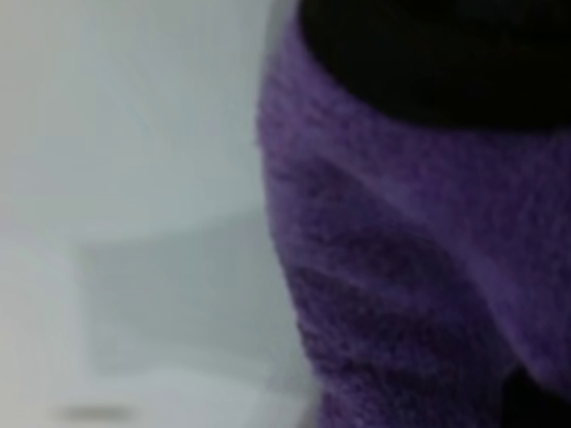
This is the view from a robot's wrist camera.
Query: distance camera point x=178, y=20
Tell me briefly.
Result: Roughly 11.4 cm from the viewpoint.
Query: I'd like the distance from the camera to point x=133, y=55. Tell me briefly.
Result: The depth is 11.6 cm.
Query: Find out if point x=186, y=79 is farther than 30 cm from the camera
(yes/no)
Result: no
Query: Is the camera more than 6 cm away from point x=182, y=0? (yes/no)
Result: yes
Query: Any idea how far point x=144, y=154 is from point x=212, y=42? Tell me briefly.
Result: Estimated: 2.1 cm.
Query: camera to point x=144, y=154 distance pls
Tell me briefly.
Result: 12.3 cm or so.
